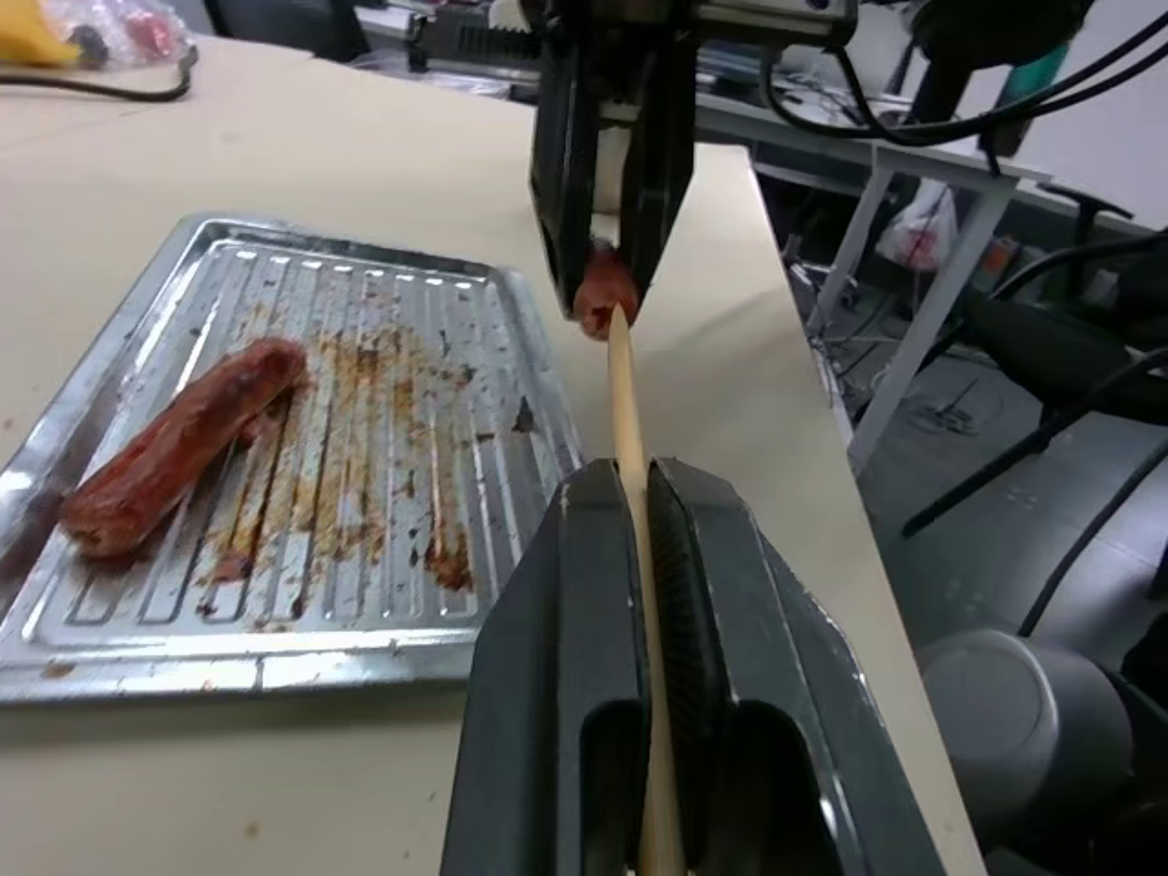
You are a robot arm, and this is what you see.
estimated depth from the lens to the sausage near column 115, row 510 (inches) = 6.3
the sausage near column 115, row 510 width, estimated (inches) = 0.7
